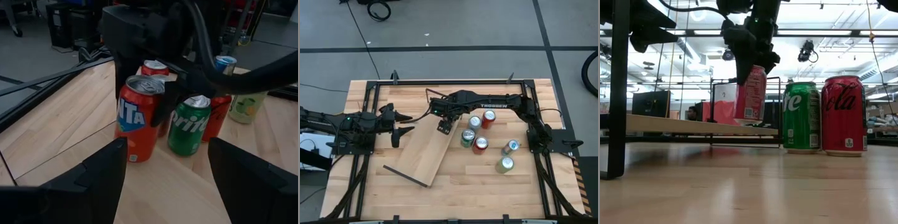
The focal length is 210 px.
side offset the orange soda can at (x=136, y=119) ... left 3 cm
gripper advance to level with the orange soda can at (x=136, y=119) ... 16 cm
